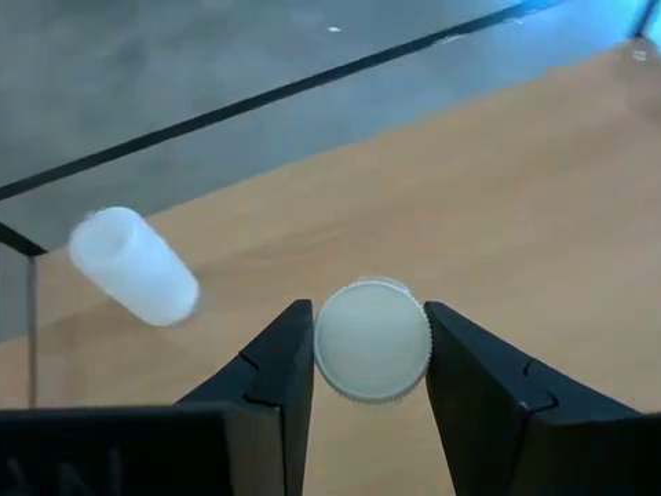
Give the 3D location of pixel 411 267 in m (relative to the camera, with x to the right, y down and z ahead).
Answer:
(0.040, 0.010, 0.223)

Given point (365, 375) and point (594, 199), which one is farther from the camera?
point (594, 199)

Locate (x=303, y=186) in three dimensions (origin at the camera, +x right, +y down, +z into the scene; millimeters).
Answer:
(-15, -35, 257)

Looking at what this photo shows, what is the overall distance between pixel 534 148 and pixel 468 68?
166.0 centimetres

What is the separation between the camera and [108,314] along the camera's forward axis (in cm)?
23.0

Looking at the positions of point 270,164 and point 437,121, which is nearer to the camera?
point 437,121

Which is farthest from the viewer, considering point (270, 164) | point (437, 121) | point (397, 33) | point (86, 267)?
point (397, 33)

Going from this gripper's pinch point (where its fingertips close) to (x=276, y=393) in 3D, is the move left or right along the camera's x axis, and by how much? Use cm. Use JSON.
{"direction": "left", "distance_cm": 1.8}

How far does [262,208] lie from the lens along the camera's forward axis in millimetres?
253

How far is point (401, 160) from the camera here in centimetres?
25.9

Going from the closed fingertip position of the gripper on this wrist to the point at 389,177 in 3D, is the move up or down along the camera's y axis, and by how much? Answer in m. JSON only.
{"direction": "up", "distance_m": 0.060}

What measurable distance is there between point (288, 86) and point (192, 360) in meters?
1.747

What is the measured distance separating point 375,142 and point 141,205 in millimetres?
1460

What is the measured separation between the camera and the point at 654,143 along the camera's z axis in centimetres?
24.5

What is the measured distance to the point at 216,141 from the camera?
66.18 inches

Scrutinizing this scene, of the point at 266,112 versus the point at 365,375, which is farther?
the point at 266,112

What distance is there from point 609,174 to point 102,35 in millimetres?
2504

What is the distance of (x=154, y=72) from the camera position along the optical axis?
1.958 m

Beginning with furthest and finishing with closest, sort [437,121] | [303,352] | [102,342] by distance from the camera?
[437,121]
[102,342]
[303,352]

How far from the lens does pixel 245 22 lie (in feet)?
6.855

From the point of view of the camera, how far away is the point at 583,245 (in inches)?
8.62

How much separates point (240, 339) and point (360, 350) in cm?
13.0

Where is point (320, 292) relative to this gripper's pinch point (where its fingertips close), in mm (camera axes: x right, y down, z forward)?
(-15, 2, 112)

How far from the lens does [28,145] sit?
1788 mm

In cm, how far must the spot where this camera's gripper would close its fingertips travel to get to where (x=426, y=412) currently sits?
9.8

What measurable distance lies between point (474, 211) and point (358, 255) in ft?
0.217

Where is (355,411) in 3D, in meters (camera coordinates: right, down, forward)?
(0.011, 0.070, 0.191)
